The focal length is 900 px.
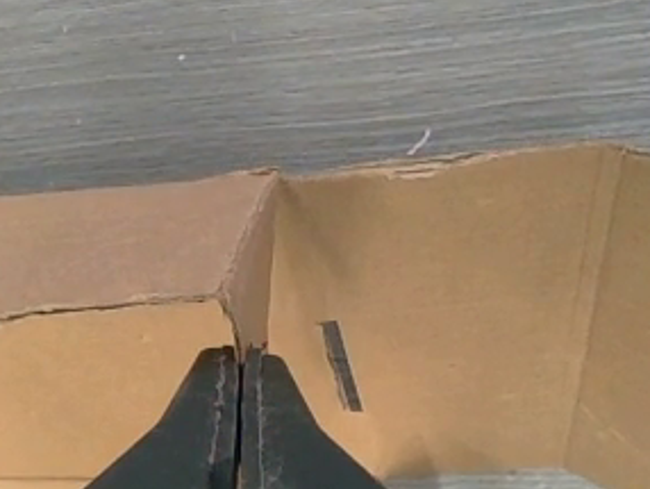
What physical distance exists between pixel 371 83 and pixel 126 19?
105 millimetres

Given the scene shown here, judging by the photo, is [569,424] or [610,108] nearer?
[569,424]

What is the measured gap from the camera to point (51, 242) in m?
0.177

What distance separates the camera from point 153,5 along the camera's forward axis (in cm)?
36.1

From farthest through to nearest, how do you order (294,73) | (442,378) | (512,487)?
(294,73) → (512,487) → (442,378)

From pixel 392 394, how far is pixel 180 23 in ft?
0.566

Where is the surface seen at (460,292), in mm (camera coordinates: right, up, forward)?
(38, -14, 260)

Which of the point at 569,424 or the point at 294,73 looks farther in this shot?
the point at 294,73

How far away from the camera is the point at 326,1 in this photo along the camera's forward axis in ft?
1.153

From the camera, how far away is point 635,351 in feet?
0.856

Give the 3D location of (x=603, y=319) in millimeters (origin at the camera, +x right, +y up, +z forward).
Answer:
(80, -22, 263)

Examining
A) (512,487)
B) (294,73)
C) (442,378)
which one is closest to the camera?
(442,378)

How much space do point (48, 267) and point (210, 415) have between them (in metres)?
0.068

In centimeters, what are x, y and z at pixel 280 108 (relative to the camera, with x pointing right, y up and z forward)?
(-1.8, 5.3, 34.9)

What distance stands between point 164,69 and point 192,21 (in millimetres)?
22

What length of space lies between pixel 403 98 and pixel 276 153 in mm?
53

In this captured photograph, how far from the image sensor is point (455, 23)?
34.3 cm

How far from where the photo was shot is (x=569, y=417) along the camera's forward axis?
0.991ft

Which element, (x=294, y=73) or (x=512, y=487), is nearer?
(x=512, y=487)

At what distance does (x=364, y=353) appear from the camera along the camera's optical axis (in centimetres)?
27.7

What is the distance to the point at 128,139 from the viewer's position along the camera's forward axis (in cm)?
35.7

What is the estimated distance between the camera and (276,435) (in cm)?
10.3

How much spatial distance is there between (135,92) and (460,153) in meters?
0.132
